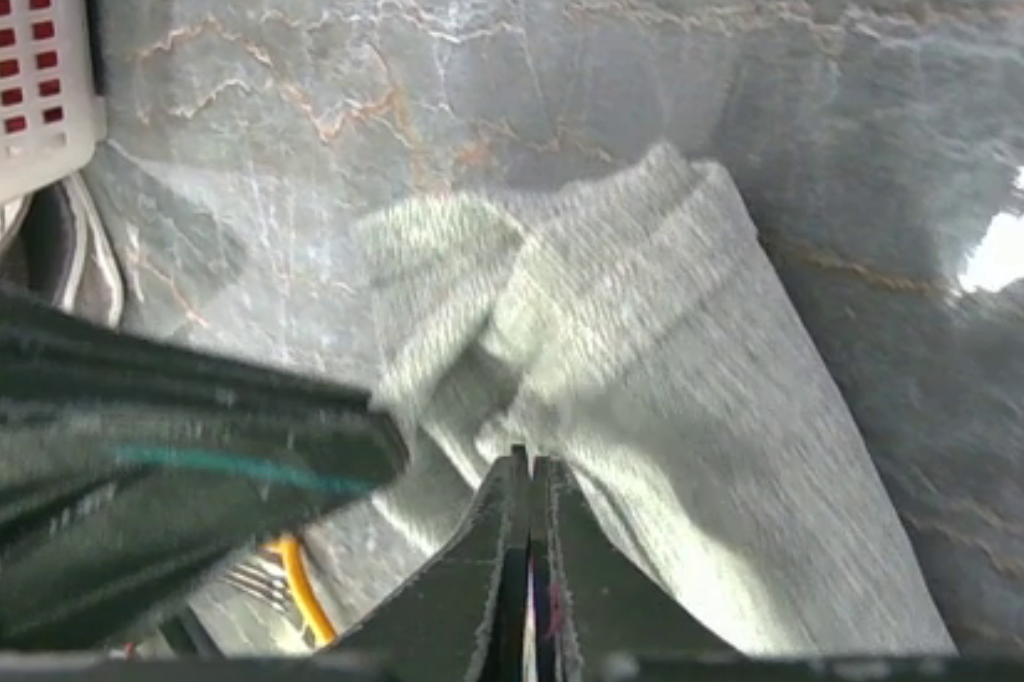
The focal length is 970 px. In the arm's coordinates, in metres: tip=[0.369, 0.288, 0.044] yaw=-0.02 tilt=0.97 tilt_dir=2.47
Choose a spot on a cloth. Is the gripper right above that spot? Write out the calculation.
Cloth: pixel (608, 326)
Where the gripper would land: (675, 424)
Error right in the image: about 0.007 m (as if seen from straight overhead; perspective puts the point's pixel left of the landing spot)
Error up in the image: about 0.025 m
Image right, in the arm's axes = (cos(yaw), sin(yaw)) = (cos(-0.02), sin(-0.02)) = (1.000, -0.020)
Image up, in the arm's axes = (-sin(yaw), cos(yaw)) = (0.020, 1.000)
Move = error right * image right + error up * image up = 0.007 * (1.000, -0.020) + 0.025 * (0.020, 1.000) = (0.007, 0.025) m
Target = tip + move = (0.369, 0.288) + (0.007, 0.025) = (0.376, 0.313) m
Length of the move = sqrt(0.007^2 + 0.025^2) = 0.026 m
Lined up (within 0.02 m)? 0.026 >= 0.02, so no
